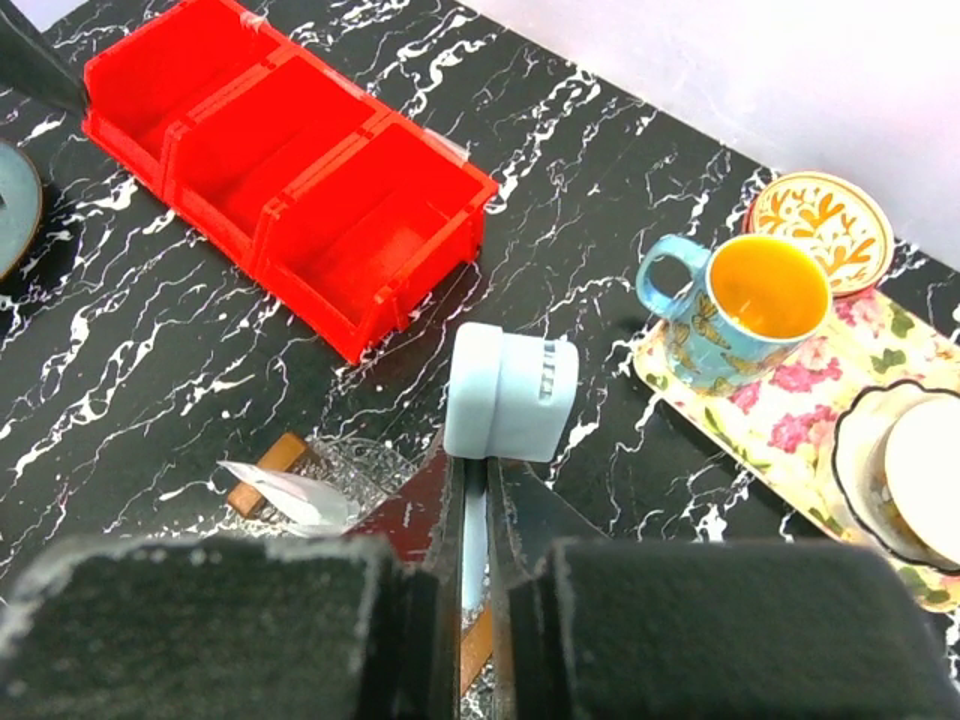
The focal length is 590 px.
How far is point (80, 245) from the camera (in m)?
0.53
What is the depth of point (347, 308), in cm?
51.3
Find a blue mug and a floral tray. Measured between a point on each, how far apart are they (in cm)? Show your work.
Blue mug: at (755, 300), depth ≈ 45.1 cm
Floral tray: at (774, 423), depth ≈ 48.0 cm
Offset across the image ≈ 10.2 cm
Depth offset = 48.0 − 45.1 = 2.9 cm
Total distance = √(offset across the image² + depth offset²) = √(10.2² + 2.9²) = 10.6 cm
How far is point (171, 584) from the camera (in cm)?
3.3
